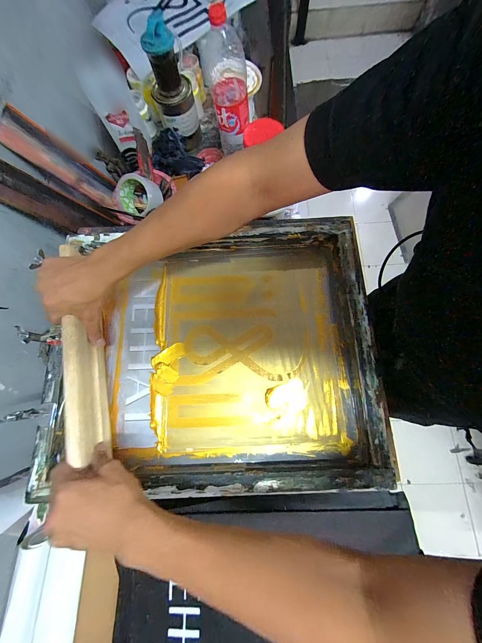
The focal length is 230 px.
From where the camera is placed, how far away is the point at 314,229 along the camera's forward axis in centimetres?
44.0

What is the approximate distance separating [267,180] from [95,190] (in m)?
0.567

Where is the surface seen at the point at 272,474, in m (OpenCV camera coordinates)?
(0.047, 0.231, 0.347)

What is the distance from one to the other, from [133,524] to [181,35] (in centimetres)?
110.7

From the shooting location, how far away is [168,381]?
0.419 metres

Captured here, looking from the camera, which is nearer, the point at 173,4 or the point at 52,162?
the point at 52,162

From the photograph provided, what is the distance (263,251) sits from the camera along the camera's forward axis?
0.476 meters

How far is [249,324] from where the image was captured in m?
0.441

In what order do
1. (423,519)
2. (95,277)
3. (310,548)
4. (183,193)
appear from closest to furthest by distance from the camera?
(310,548), (183,193), (95,277), (423,519)

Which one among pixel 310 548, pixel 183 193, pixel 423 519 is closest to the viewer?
pixel 310 548

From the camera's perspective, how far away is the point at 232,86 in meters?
0.535

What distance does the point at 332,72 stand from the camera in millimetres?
1724

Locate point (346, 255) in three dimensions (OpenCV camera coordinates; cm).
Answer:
(19.6, -12.2, 42.6)

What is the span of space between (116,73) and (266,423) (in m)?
0.950

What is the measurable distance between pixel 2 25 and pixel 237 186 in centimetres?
75.7

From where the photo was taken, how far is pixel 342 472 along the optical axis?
0.342 metres

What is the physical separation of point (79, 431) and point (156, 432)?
0.126 m

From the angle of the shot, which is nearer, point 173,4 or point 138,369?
point 138,369

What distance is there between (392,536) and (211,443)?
357mm

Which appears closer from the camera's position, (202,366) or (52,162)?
(202,366)

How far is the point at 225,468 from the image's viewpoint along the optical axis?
364mm

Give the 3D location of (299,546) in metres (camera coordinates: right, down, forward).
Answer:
(0.058, 0.224, 0.229)

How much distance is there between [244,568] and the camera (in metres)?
0.213
